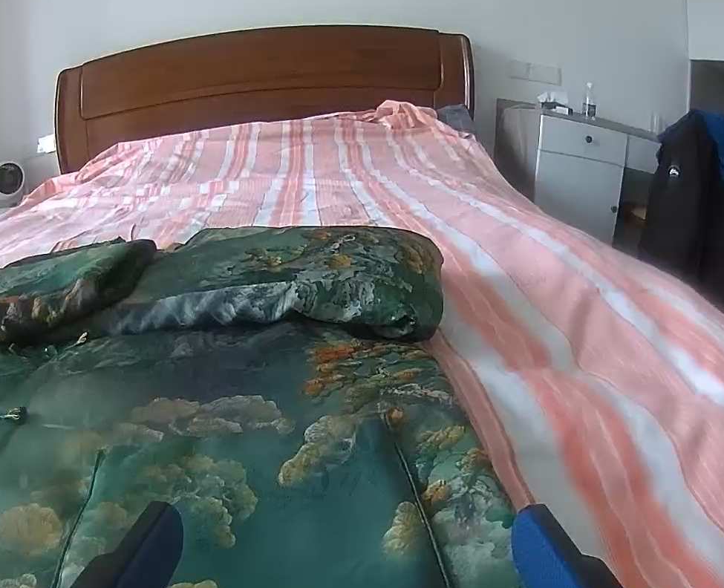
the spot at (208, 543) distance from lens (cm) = 13.4
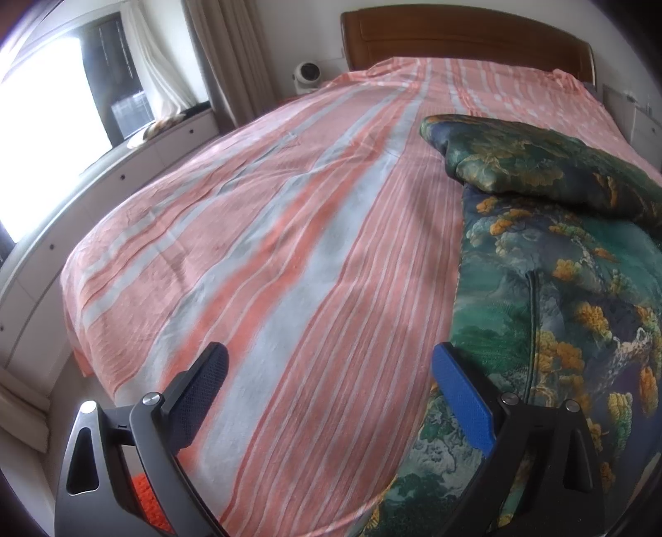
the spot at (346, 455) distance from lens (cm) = 9.3
